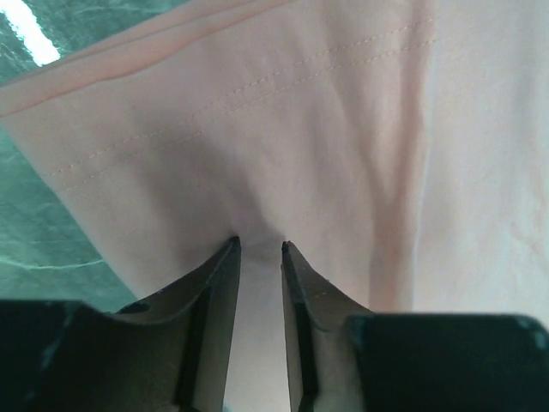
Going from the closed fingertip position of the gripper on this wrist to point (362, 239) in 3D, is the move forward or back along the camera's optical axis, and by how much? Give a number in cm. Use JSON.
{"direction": "forward", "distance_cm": 2.1}

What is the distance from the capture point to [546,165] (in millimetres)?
191

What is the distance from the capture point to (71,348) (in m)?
0.034

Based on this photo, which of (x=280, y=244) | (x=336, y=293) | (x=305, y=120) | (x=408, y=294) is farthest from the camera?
(x=408, y=294)

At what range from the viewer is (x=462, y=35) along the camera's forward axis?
0.455 ft

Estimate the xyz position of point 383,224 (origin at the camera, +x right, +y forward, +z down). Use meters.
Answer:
(0.056, 0.170, 0.008)

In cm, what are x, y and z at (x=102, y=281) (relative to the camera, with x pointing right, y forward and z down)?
(-7.3, 14.2, 3.1)

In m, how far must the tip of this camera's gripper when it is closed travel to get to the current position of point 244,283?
0.023

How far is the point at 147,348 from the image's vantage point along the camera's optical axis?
0.049m

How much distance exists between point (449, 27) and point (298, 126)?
2.93 inches

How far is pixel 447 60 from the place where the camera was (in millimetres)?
142

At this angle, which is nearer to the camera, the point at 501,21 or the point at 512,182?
the point at 501,21

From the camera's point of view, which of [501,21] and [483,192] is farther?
[483,192]

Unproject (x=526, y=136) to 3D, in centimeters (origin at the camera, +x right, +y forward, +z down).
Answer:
(13.4, 17.6, -3.8)

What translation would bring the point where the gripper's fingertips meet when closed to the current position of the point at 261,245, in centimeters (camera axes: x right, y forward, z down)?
(0.0, 0.3, -0.1)

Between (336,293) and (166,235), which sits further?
(166,235)

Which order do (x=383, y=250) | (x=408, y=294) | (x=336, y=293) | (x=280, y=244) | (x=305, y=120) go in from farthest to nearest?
1. (x=408, y=294)
2. (x=383, y=250)
3. (x=280, y=244)
4. (x=305, y=120)
5. (x=336, y=293)

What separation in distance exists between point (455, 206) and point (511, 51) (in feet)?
0.254

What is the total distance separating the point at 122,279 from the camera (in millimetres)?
141

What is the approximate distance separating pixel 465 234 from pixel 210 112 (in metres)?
0.164

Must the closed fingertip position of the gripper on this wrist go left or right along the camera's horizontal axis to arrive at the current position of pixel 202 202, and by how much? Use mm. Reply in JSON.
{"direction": "left", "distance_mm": 23}

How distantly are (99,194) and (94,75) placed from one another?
0.041 metres

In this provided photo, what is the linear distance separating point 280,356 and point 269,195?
10.4cm

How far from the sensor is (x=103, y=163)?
118 millimetres

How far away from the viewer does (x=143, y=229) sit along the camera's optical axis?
0.132 m

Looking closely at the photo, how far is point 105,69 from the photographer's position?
4.22 inches

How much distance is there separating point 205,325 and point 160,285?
75 mm
